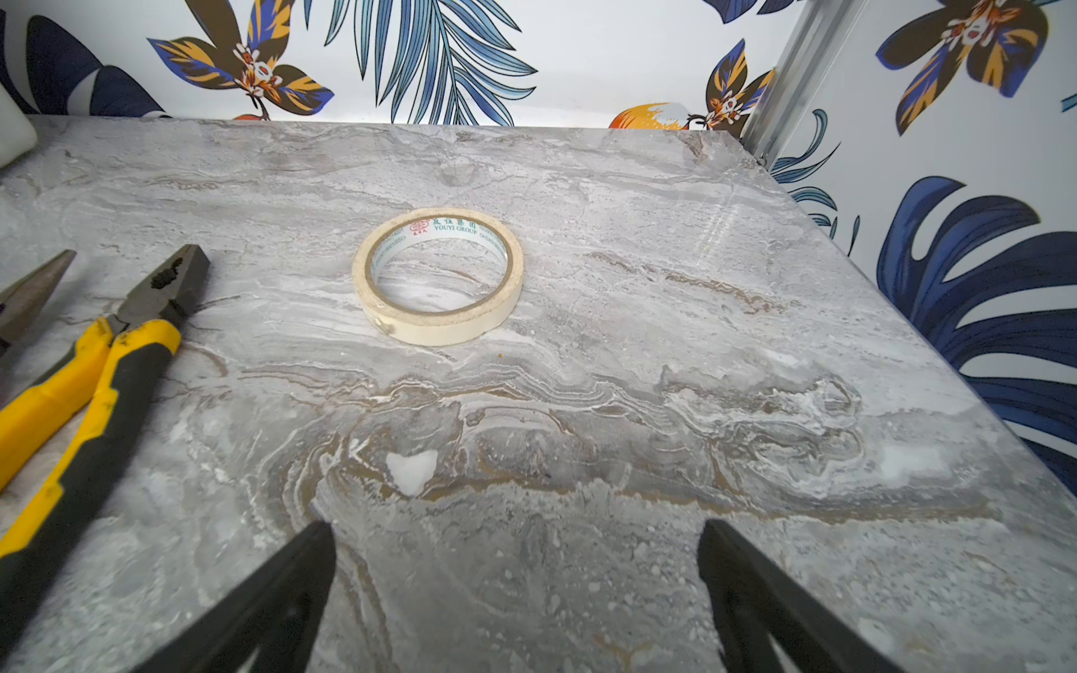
### I'd like to know the width of the tape roll.
Around 9.3 cm

### Calculate the distance from the tape roll at (x=420, y=328) to the yellow pliers at (x=110, y=370).
Around 13.1 cm

